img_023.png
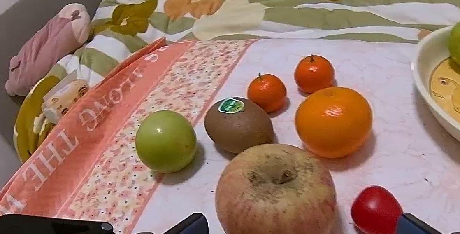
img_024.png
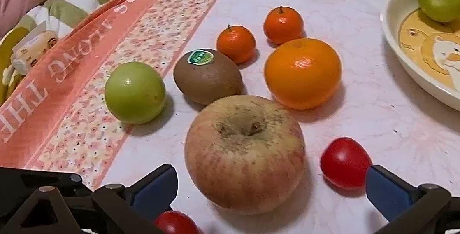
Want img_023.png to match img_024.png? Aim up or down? down
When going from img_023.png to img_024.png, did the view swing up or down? down
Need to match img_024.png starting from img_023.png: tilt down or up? down
